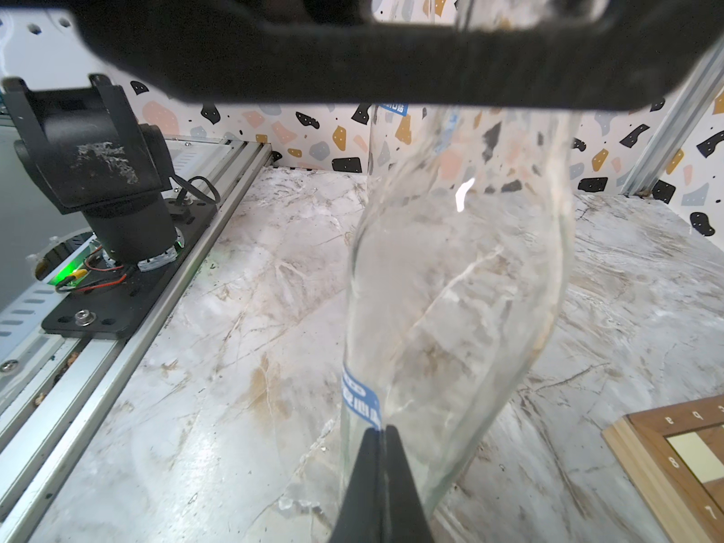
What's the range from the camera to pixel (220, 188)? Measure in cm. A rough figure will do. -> Roughly 45cm from the viewpoint.
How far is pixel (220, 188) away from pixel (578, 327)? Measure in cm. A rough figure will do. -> Estimated: 48cm.
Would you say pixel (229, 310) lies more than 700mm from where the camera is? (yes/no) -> no
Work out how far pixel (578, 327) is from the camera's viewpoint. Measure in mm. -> Its depth is about 301mm.
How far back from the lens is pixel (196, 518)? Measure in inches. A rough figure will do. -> I'd estimate 7in.
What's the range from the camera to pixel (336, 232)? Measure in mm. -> 397mm from the camera.
